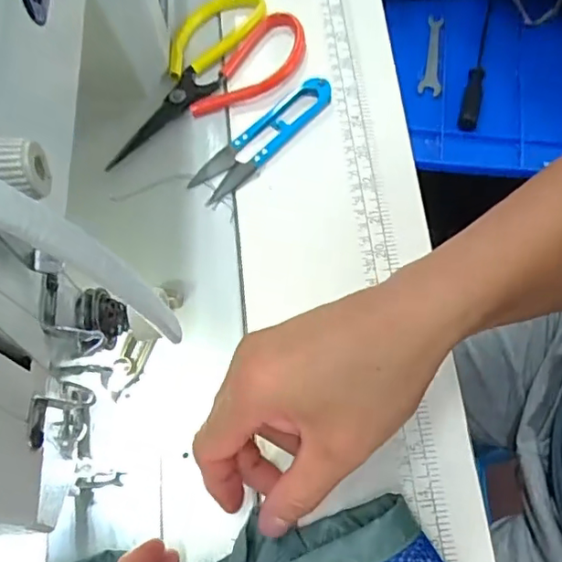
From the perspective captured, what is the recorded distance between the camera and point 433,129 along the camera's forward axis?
73.7 centimetres

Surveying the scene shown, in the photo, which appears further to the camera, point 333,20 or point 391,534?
point 333,20

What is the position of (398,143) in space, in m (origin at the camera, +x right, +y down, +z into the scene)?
(0.082, -0.091, 0.401)

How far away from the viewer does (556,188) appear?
29.7 cm

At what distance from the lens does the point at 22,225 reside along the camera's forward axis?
4.59 inches

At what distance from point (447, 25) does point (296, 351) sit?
0.734 meters

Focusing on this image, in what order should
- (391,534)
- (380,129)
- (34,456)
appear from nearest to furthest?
(34,456)
(391,534)
(380,129)

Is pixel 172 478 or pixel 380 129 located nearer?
pixel 172 478

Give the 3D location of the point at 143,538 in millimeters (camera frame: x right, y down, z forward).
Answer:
(-75, 141, 291)

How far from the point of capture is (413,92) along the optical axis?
2.510ft

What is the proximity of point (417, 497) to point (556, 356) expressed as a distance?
0.237 metres

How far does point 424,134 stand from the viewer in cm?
72.9

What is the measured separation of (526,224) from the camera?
288mm

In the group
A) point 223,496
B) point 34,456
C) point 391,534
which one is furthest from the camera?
point 223,496

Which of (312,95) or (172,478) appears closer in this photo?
(172,478)

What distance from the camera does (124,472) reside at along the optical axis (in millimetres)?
310

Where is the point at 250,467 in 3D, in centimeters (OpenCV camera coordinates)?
(-1.6, 9.9, 28.5)

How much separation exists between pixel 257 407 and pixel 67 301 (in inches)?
3.48

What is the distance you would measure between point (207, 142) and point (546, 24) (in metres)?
0.623

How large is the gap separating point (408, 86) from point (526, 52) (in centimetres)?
20.2

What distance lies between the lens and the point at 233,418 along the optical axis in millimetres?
247

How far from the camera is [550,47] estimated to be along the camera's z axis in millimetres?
828

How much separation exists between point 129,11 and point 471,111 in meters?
0.504
